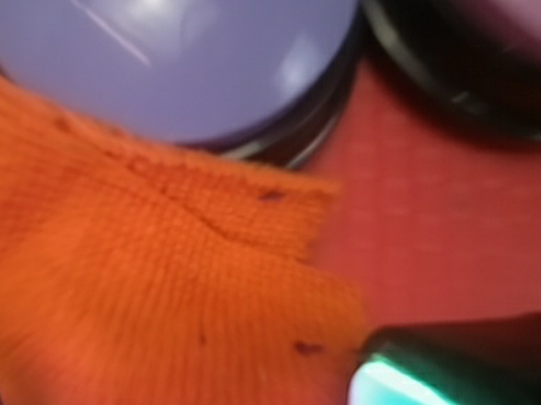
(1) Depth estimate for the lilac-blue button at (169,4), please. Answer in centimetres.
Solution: around 8.3 centimetres
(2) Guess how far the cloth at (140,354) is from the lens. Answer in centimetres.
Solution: around 6.8 centimetres
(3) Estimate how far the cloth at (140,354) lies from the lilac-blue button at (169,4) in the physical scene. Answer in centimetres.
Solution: around 6.0 centimetres
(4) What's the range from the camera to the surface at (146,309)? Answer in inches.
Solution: around 2.8 inches
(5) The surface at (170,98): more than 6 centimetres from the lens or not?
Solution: yes
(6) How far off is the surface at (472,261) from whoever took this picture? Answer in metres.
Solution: around 0.121 metres
